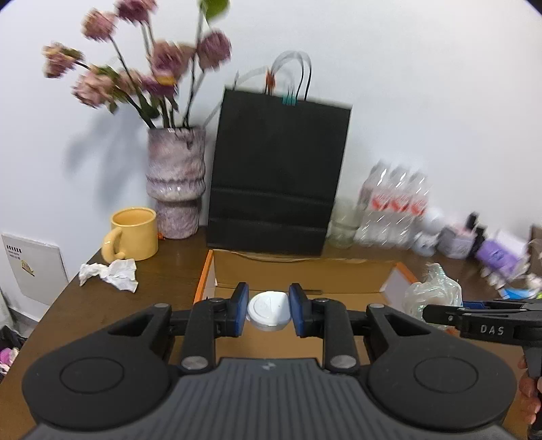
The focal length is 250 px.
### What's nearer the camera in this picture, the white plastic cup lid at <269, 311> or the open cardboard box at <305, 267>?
white plastic cup lid

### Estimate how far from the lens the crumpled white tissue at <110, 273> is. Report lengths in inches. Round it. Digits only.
15

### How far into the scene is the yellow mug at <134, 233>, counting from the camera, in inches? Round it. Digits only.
17

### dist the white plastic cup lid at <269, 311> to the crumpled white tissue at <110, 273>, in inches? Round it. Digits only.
14

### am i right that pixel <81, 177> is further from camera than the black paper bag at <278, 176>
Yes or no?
yes

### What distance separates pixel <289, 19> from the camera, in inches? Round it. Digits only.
17

